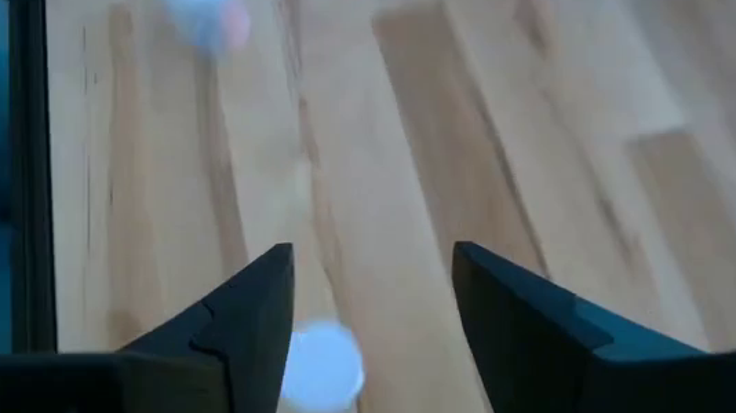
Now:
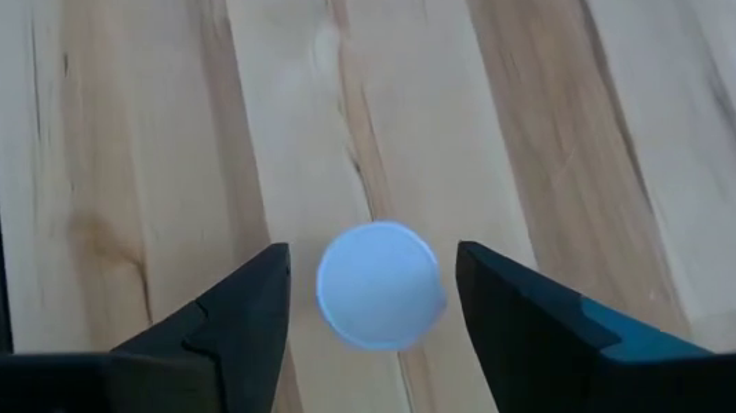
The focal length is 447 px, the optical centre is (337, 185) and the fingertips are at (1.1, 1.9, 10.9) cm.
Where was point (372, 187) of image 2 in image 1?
[338, 286]
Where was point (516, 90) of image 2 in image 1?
[446, 208]
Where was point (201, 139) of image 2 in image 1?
[209, 253]
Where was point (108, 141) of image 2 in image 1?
[139, 258]
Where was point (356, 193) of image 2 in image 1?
[325, 290]
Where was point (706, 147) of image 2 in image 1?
[597, 251]
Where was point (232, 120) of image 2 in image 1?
[232, 237]
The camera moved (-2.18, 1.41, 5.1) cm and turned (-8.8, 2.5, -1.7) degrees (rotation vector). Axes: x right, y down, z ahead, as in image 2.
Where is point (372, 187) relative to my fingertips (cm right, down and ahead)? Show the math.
Match in image 1: (338, 286)
Lens distortion: small
With the camera's turn undone = (338, 286) rotated by (8.8, -2.5, 1.7) degrees = (317, 215)
Disparity in x = 317 − 372 = -55 px
Pixels from centre = 317 − 337 = -20 px
Depth = (focal length × move right − pixels from centre × move ahead) ÷ disparity = (447 × (-2.18) − (-20) × 5.1) ÷ (-55) = (-974.46 − (-102)) ÷ (-55) = -872.46 ÷ (-55) = 15.9 cm
Right of the camera = (x − centre x) × depth ÷ focal length = (372 − 337) × 15.9 ÷ 447 = 1.2 cm
Down from the camera = (y − centre y) × depth ÷ focal length = (187 − 185) × 15.9 ÷ 447 = 0.1 cm
Offset = (right, down, depth) − fingertips = (1.2, 0.1, 15.9) − (1.1, 1.9, 10.9) = (0.1, -1.8, 5.0) cm
If I closed now, would that point be between the fingertips? no
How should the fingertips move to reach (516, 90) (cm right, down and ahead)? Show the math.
Match in image 1: (446, 208)
Lens distortion: small
With the camera's turn undone = (446, 208) rotated by (8.8, -2.5, 1.7) degrees = (426, 142)
Disparity in x = 426 − 516 = -90 px
Pixels from centre = 426 − 337 = 89 px
Depth = (focal length × move right − pixels from centre × move ahead) ÷ disparity = (447 × (-2.18) − 89 × 5.1) ÷ (-90) = (-974.46 − 453.9) ÷ (-90) = -1428.36 ÷ (-90) = 15.9 cm
Right of the camera = (x − centre x) × depth ÷ focal length = (516 − 337) × 15.9 ÷ 447 = 6.4 cm
Down from the camera = (y − centre y) × depth ÷ focal length = (90 − 185) × 15.9 ÷ 447 = -3.4 cm
Offset = (right, down, depth) − fingertips = (6.4, -3.4, 15.9) − (1.1, 1.9, 10.9) = (5.3, -5.3, 5.0) cm
If I closed now, would that point be between the fingertips? no
